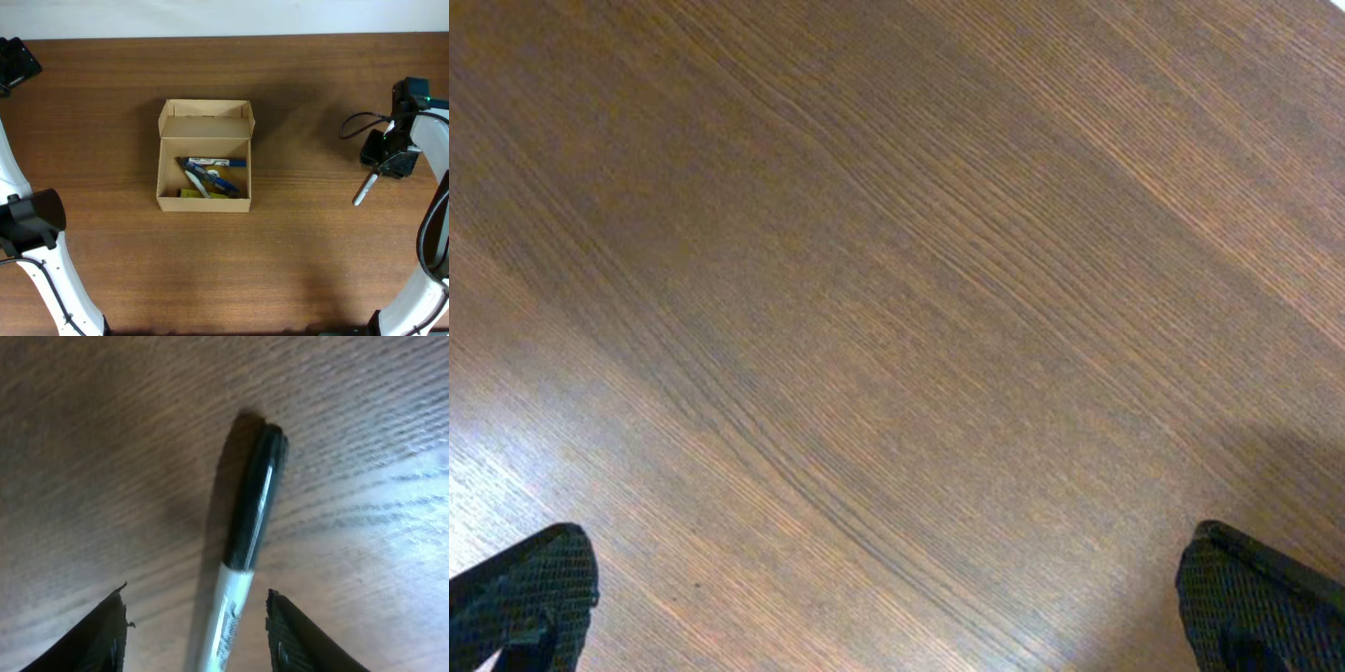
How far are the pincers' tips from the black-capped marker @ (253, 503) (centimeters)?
4.0 centimetres.

